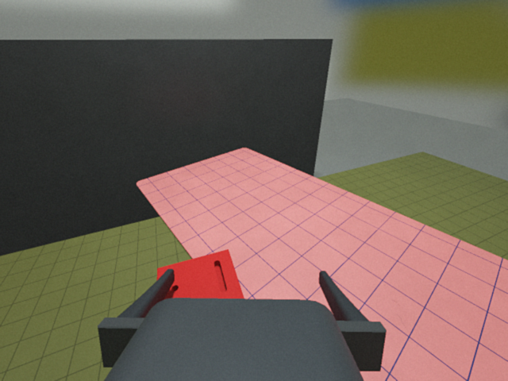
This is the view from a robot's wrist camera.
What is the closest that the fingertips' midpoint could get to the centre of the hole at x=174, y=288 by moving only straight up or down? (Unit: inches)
2
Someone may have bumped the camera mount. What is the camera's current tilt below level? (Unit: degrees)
32
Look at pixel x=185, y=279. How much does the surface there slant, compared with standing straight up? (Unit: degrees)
90
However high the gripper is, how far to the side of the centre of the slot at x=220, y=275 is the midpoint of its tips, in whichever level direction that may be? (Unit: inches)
1
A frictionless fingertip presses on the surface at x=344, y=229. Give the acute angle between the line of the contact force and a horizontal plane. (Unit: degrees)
90
